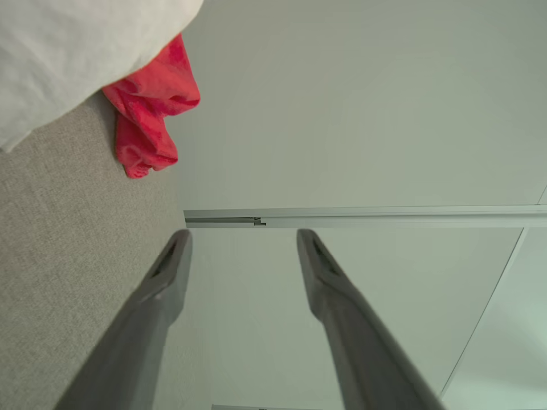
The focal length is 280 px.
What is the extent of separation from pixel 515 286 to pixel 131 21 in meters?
0.975

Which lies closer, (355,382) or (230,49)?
(355,382)

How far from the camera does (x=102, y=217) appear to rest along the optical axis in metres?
0.200

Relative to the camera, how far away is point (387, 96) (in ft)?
1.873

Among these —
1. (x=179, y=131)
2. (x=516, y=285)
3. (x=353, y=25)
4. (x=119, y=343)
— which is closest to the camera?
(x=119, y=343)

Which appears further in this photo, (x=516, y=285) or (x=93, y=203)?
(x=516, y=285)

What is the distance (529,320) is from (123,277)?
1.030 metres

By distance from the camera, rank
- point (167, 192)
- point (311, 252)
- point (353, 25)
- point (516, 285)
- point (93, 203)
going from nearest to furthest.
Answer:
point (311, 252), point (93, 203), point (167, 192), point (353, 25), point (516, 285)

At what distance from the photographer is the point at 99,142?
7.74 inches

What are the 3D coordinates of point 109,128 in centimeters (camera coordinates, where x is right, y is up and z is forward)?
(-13.0, 6.1, 21.0)

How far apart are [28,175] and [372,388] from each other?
176mm

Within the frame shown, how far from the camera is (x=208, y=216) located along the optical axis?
0.749m

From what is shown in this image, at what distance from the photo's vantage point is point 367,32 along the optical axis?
53.1 cm

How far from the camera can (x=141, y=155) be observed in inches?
8.53

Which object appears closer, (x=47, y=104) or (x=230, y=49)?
(x=47, y=104)

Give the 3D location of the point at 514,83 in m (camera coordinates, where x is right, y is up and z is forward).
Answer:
(0.444, 0.225, 0.532)

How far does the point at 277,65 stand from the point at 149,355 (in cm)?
60.0

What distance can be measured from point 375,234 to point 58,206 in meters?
0.677

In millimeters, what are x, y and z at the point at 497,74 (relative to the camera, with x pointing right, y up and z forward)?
(413, 242, 531)

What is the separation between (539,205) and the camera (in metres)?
0.625

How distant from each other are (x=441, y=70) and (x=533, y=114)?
19.2 cm

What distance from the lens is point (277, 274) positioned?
80.7cm

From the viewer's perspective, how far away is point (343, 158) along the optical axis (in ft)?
2.078
